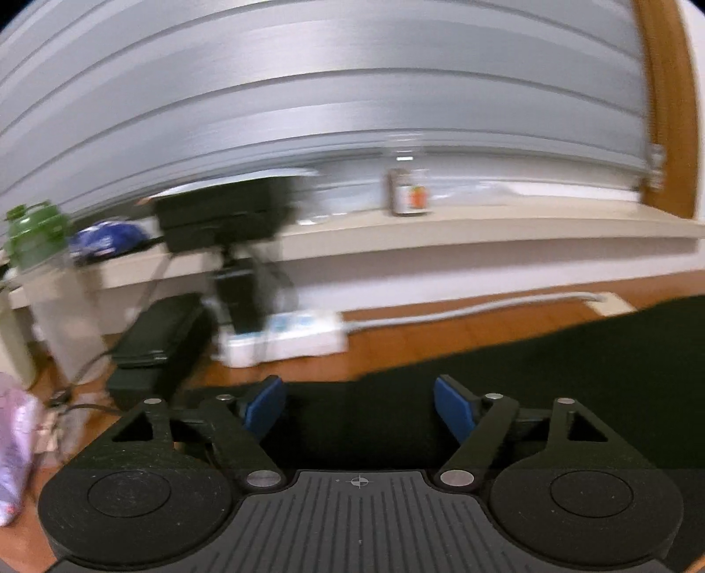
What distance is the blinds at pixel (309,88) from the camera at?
The depth is 0.337 m.
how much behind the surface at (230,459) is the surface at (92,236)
My estimate is 0.248 m.
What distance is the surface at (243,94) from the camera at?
Close to 0.330 m.
